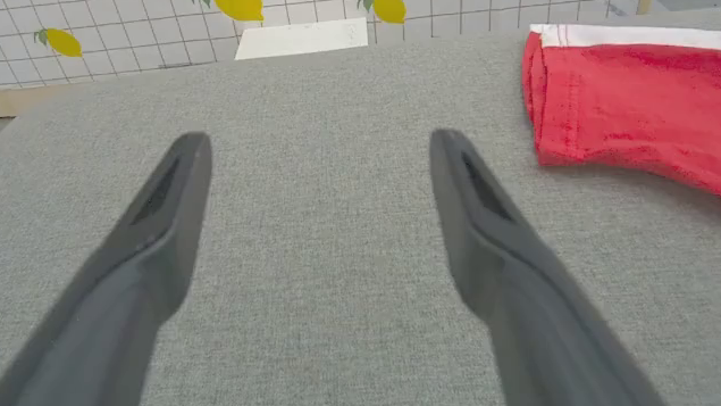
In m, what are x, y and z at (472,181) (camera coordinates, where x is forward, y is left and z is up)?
(0.100, -0.019, 0.004)

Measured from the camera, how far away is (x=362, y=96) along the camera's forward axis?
1.241 feet

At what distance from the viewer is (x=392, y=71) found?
1.311 feet

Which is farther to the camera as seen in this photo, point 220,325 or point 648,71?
point 648,71

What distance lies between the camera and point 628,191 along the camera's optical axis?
11.41 inches

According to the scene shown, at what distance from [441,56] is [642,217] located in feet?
0.62

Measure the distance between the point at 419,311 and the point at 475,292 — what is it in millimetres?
166

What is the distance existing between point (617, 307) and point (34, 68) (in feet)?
3.49

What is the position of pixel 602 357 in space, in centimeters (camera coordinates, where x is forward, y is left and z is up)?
(7.0, -2.8, -1.7)

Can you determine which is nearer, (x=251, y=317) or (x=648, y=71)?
(x=251, y=317)

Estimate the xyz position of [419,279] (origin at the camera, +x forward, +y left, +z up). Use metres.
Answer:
(0.267, -0.026, -0.033)

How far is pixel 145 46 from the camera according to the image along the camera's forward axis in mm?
945

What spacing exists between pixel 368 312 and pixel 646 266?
0.402 feet

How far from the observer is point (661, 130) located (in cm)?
29.0

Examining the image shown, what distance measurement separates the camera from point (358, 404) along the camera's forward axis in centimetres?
23.1

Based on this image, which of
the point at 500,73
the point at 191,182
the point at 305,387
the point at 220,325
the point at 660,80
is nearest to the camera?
the point at 191,182

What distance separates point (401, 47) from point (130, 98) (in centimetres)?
22.2

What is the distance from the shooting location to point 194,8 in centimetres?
89.6

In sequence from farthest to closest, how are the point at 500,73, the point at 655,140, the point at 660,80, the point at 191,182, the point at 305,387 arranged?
the point at 500,73, the point at 660,80, the point at 655,140, the point at 305,387, the point at 191,182

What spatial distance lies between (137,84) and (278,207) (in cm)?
21.5

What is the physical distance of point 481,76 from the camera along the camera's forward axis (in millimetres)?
382

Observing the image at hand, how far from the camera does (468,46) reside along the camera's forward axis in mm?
421

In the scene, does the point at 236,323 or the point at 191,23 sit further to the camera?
the point at 191,23
